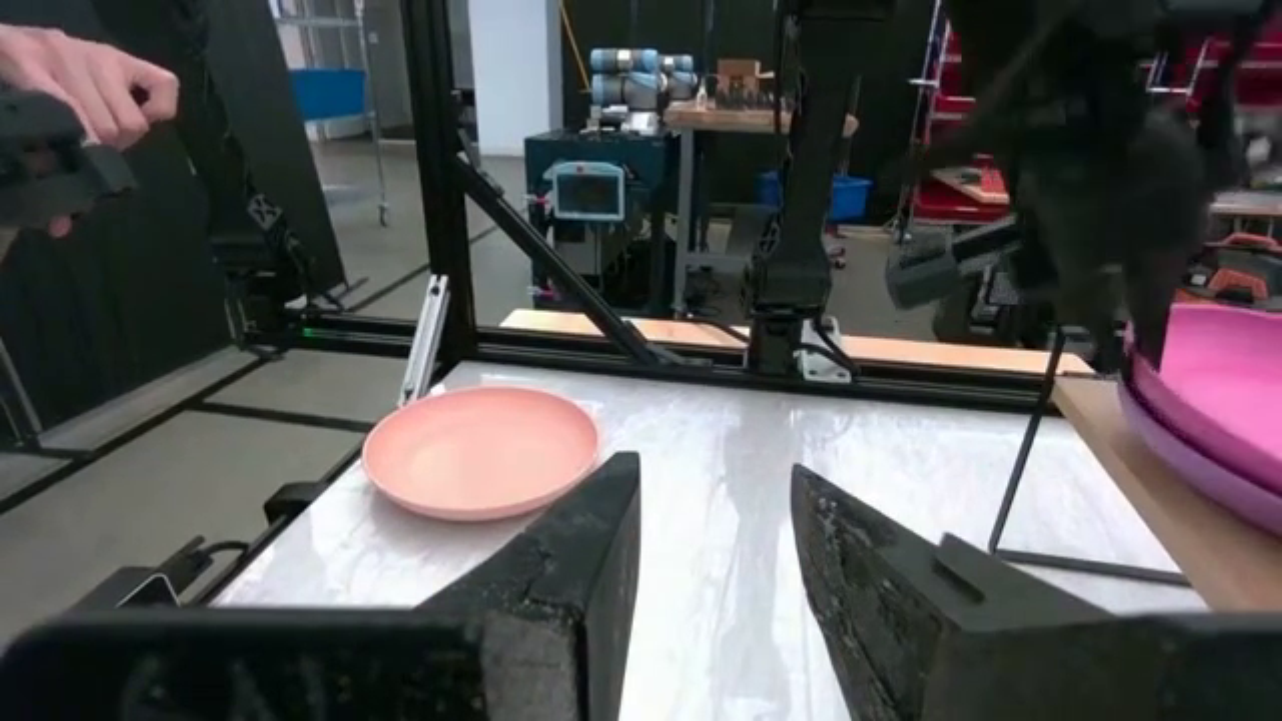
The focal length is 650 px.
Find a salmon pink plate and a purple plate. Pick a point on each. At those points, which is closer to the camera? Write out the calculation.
Salmon pink plate: at (483, 451), depth ≈ 57.6 cm
Purple plate: at (1248, 499), depth ≈ 26.2 cm
Depths: 26.2 < 57.6
Answer: purple plate
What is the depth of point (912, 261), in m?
0.330
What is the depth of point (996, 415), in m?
0.655
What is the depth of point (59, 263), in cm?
207.9
